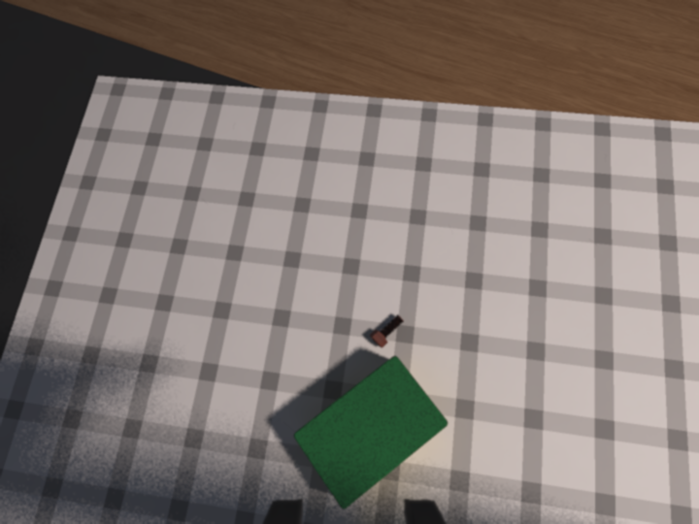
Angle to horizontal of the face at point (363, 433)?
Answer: 0 degrees
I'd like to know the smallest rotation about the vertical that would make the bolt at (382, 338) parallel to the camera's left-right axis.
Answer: 42 degrees
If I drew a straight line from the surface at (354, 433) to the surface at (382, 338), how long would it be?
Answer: 3.0in
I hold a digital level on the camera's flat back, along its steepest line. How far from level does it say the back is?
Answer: 18 degrees
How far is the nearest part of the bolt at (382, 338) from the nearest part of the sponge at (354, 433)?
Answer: 0.5in
